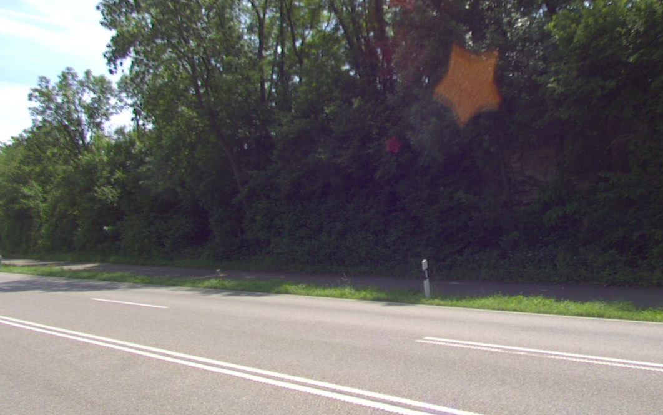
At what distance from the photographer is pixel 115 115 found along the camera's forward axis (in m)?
57.8

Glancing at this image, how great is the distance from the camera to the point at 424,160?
21.8 m

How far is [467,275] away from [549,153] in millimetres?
5724

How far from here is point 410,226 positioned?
25437mm

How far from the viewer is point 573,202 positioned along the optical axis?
22.1 meters

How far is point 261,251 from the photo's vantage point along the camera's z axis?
34623mm

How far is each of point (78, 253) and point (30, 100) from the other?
1252cm

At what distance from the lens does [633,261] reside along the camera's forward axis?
752 inches

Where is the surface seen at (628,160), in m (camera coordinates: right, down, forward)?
(9.31, -1.42, 18.92)

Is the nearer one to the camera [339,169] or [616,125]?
[616,125]

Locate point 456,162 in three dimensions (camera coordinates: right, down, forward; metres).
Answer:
(5.29, -1.84, 25.99)

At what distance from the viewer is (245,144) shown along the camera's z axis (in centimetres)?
3526

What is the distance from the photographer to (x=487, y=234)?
25.5 meters

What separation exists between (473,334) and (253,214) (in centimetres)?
2471

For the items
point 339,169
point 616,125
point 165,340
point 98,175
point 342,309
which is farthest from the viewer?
point 98,175

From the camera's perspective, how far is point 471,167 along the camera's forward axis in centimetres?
2597

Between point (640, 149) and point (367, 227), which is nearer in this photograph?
point (640, 149)

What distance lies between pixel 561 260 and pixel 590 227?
8.06 feet

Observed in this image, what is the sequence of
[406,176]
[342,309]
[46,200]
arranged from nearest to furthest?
[342,309]
[406,176]
[46,200]

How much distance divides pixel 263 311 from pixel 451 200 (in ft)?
40.2

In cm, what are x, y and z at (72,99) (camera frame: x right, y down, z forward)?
(-2060, -833, 5213)

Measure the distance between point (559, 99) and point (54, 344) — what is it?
1402cm

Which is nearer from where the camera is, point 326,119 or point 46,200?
point 326,119
